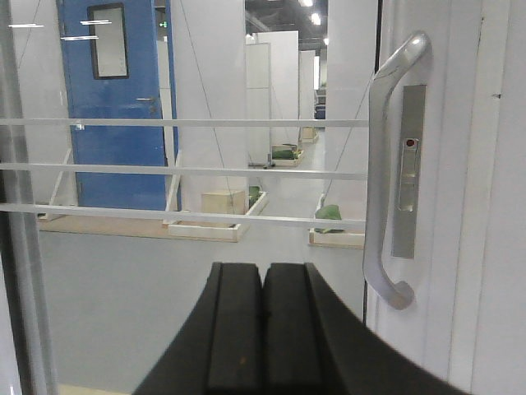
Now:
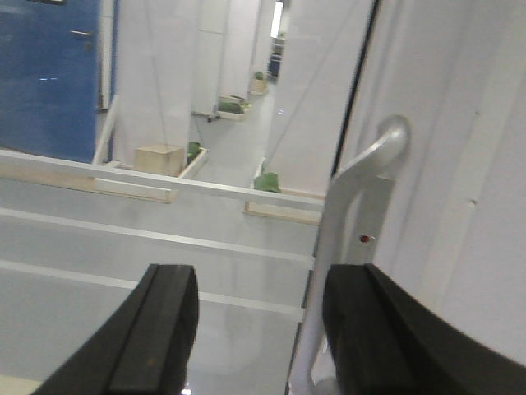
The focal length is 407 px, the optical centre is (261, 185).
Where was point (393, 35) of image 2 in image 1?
out of view
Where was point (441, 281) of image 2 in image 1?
[486, 176]
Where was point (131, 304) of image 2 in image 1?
on the gripper
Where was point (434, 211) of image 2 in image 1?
[465, 108]
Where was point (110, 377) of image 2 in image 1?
on the gripper
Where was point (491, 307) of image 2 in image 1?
out of view
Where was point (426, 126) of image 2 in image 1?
[442, 36]
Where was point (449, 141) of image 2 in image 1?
[465, 45]
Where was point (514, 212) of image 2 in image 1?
out of view
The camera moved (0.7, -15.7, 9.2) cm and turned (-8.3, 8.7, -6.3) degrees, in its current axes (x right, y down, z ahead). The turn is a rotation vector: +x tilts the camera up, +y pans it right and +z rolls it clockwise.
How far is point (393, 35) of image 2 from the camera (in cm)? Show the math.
In image 1: out of view, so can't triangulate
Depth by eye ≈ 33.8 cm
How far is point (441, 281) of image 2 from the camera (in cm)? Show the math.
In image 1: (486, 176)
Lens distortion: small
With the camera's turn undone = (486, 176) rotated by (8.3, -8.7, 6.3) degrees = (415, 139)
Disparity in y = 139 − 281 = -142 px
Pixels from centre = 139 − 185 = -46 px
Depth = (focal length × move down − pixels from centre × move ahead) ÷ disparity = (407 × (-15.7) − (-46) × 9.2) ÷ (-142) = (-6389.9 − (-423.2)) ÷ (-142) = -5966.7 ÷ (-142) = 42.0 cm
